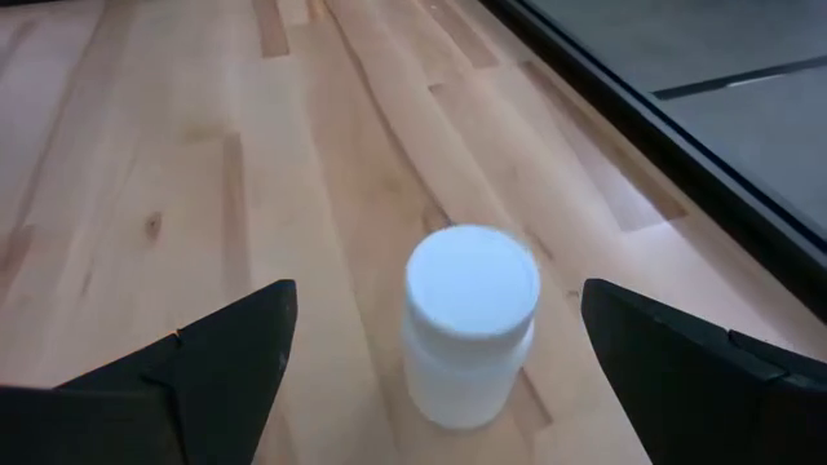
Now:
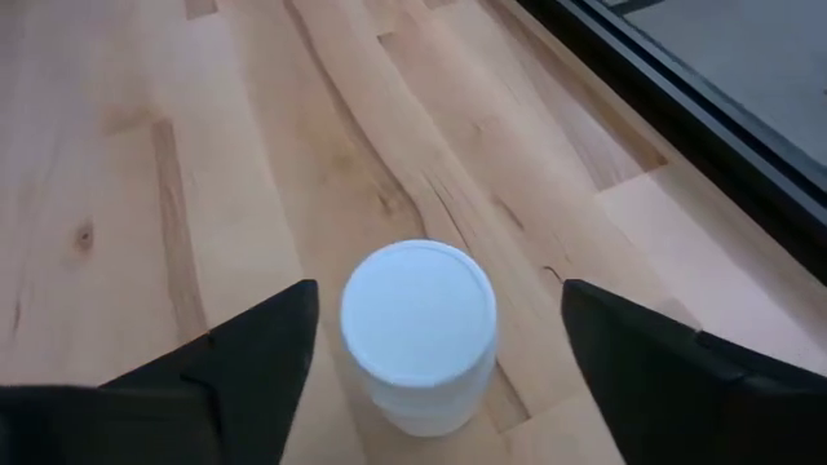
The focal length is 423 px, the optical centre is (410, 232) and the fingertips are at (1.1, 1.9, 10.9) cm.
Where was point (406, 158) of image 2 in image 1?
[448, 187]
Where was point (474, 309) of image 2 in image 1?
[521, 281]
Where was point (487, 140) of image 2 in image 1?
[523, 181]
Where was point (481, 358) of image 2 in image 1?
[520, 326]
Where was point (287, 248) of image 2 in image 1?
[334, 253]
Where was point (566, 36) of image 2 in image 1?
[599, 103]
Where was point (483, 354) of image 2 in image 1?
[522, 324]
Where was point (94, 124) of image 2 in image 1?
[173, 133]
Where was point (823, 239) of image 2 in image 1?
[824, 283]
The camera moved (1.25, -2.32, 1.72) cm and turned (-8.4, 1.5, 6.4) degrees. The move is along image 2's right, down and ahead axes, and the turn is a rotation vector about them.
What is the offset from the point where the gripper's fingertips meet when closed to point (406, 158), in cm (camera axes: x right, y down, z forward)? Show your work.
Same point in image 1: (448, 187)
Lens distortion: small
Without the rotation = (448, 187) rotated by (8.4, -1.5, -6.4) degrees = (429, 120)
Shift in y = 120 - 158 = -38 px
Pixels from centre = 120 - 232 = -112 px
Depth = (focal length * move down - pixels from centre * move ahead) / shift = (423 * (-2.32) - (-112) * 1.72) / (-38) = (-981.36 - (-192.64)) / (-38) = -788.72 / (-38) = 20.8 cm
Right of the camera = (x - centre x) * depth / focal length = (406 - 410) * 20.8 / 423 = -0.2 cm
Down from the camera = (y - centre y) * depth / focal length = (158 - 232) * 20.8 / 423 = -3.6 cm
Offset = (right, down, depth) - fingertips = (-0.2, -3.6, 20.8) - (1.1, 1.9, 10.9) = (-1.3, -5.5, 9.9) cm
Between the fingers? no
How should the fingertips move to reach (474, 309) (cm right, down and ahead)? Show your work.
Same point in image 1: (521, 281)
Lens distortion: small
Without the rotation = (521, 281) rotated by (8.4, -1.5, -6.4) degrees = (510, 207)
Shift in y = 207 - 309 = -102 px
Pixels from centre = 207 - 232 = -25 px
Depth = (focal length * move down - pixels from centre * move ahead) / shift = (423 * (-2.32) - (-25) * 1.72) / (-102) = (-981.36 - (-43)) / (-102) = -938.36 / (-102) = 9.2 cm
Right of the camera = (x - centre x) * depth / focal length = (474 - 410) * 9.2 / 423 = 1.4 cm
Down from the camera = (y - centre y) * depth / focal length = (309 - 232) * 9.2 / 423 = 1.7 cm
Offset = (right, down, depth) - fingertips = (1.4, 1.7, 9.2) - (1.1, 1.9, 10.9) = (0.3, -0.2, -1.7) cm
Between the fingers? yes
